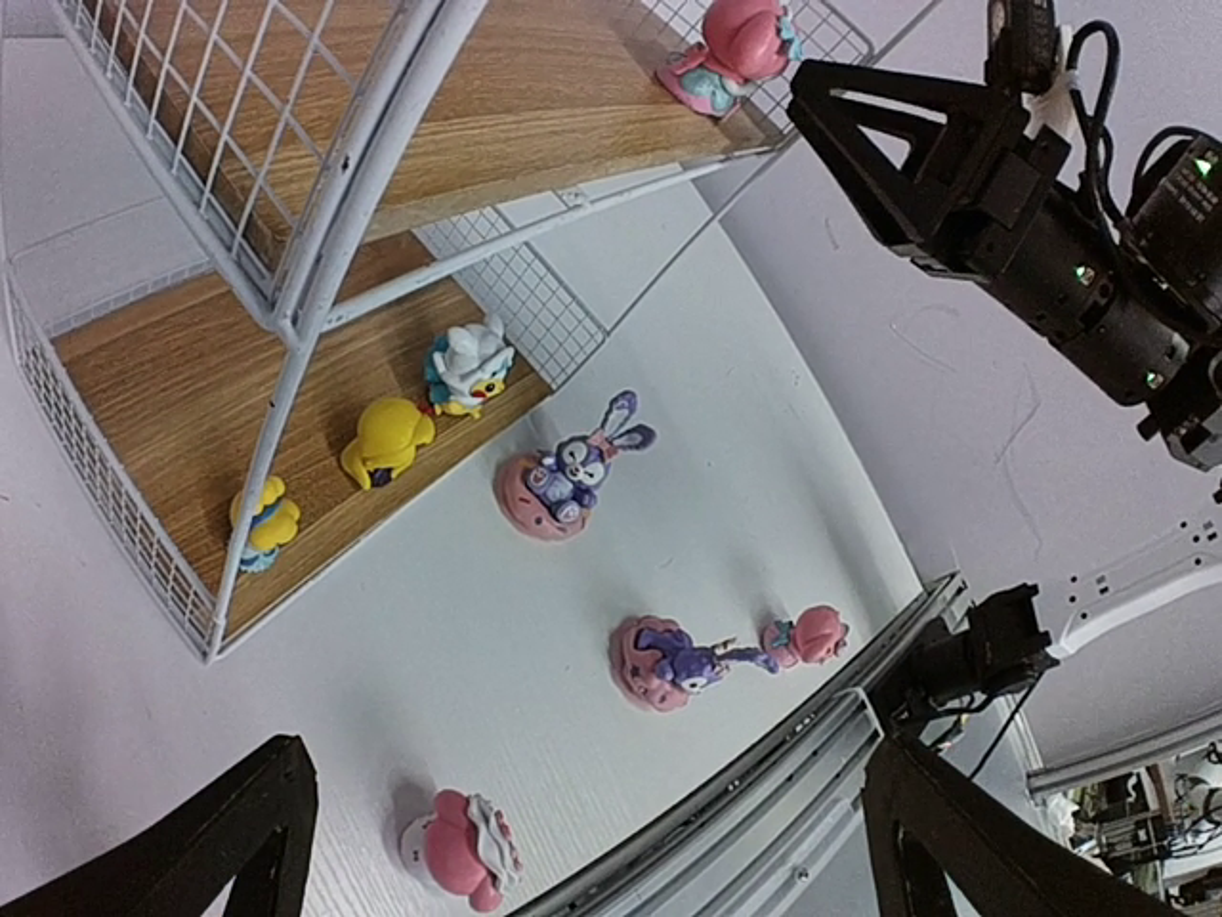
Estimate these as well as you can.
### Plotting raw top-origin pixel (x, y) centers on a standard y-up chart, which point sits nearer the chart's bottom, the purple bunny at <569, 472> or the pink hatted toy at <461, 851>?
the purple bunny

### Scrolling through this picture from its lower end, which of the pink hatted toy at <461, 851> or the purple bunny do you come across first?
the pink hatted toy

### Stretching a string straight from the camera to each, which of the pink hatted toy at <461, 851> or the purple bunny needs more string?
the purple bunny

